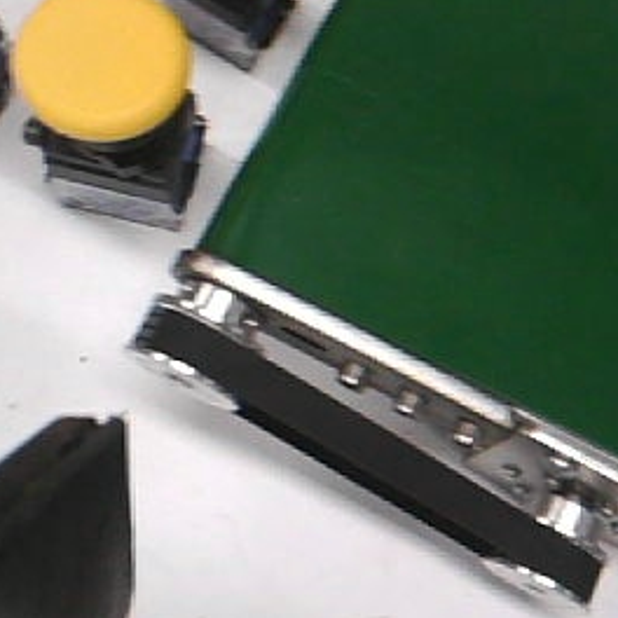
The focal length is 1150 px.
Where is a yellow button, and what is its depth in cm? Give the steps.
Position in the image: (99, 59)
Edge pixels: (12, 62), (190, 62)
Size in the image = 190 - 12 = 178 px
Real size ≈ 3.8 cm
Distance = focal length * real size / size in the image = 1150 * 3.8 / 178 = 24.6 cm
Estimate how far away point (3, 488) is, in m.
0.095
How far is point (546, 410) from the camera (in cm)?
25.0
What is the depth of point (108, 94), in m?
0.251
